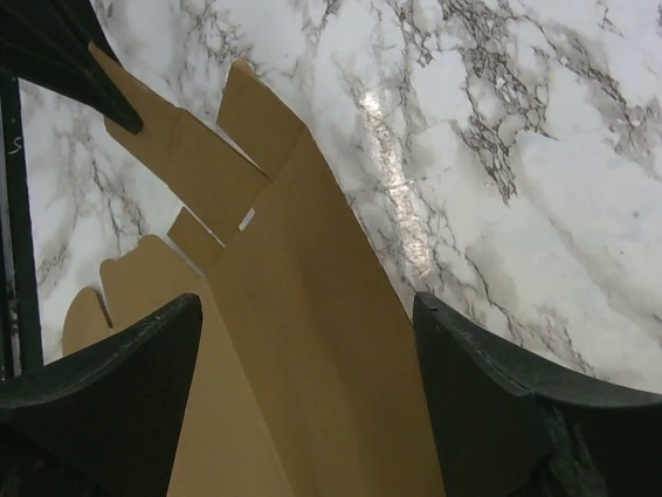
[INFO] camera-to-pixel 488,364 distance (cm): 9
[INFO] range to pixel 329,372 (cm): 24
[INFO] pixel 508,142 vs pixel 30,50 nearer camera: pixel 30,50
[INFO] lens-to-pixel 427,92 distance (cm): 35
